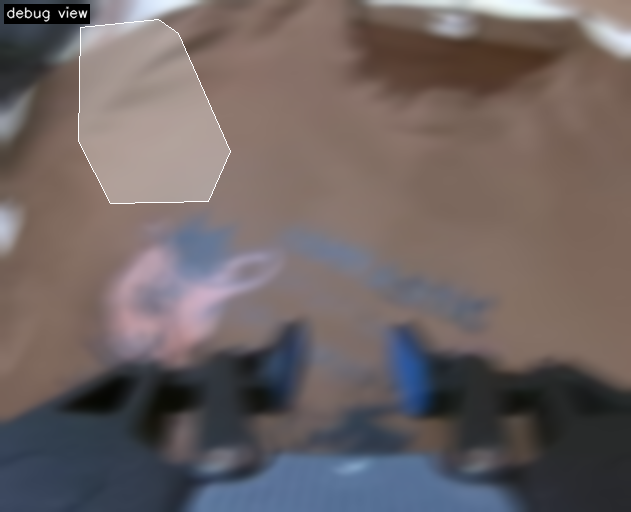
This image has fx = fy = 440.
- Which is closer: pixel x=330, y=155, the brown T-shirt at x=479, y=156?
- the brown T-shirt at x=479, y=156
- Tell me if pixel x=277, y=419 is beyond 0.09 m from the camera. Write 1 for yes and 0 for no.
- 1
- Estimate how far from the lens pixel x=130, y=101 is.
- 0.343 m
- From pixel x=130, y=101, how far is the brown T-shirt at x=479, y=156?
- 0.289 m
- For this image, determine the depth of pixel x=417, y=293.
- 0.201 m
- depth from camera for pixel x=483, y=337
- 0.182 m
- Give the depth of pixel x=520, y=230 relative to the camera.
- 0.195 m
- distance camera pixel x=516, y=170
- 0.209 m
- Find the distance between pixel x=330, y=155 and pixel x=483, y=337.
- 0.135 m
